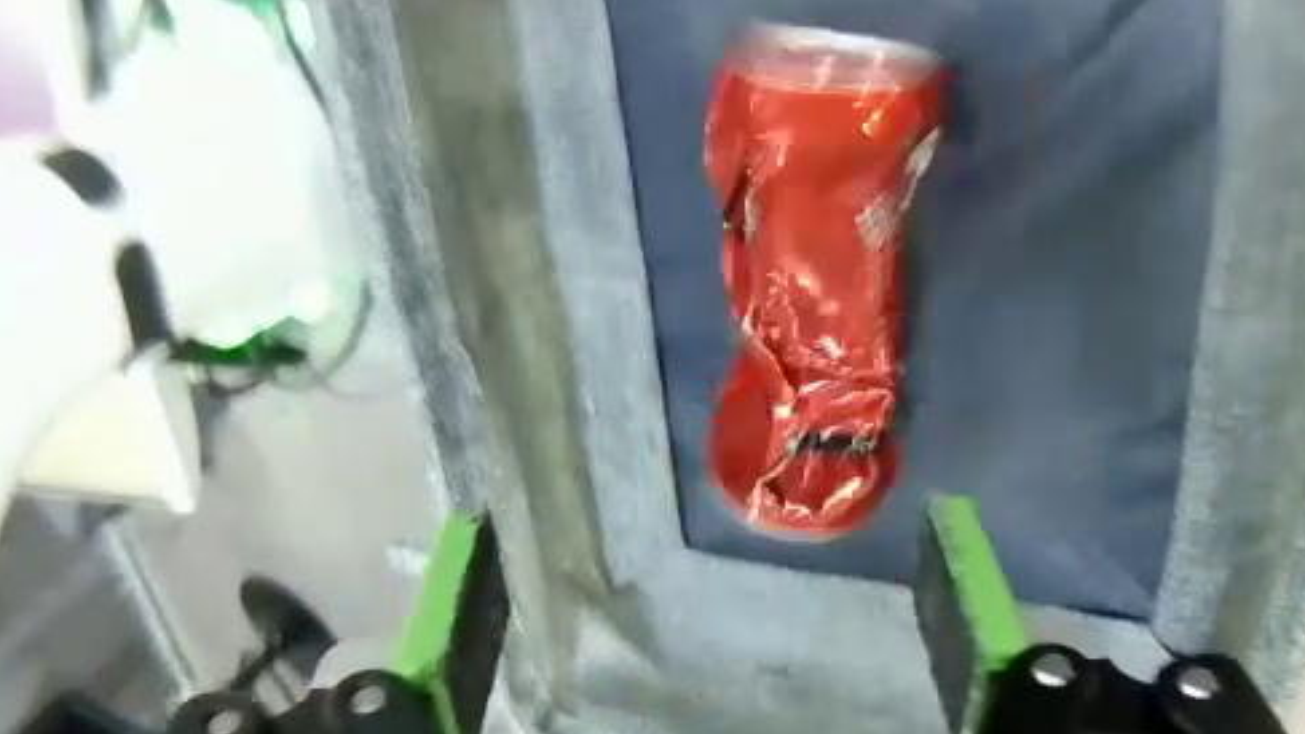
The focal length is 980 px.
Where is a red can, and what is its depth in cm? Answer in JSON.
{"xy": [821, 277], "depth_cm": 22.9}
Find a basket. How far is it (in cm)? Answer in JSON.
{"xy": [446, 194], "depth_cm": 24.6}
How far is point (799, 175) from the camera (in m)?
0.218
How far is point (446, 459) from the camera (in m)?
0.257
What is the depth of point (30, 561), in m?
2.484
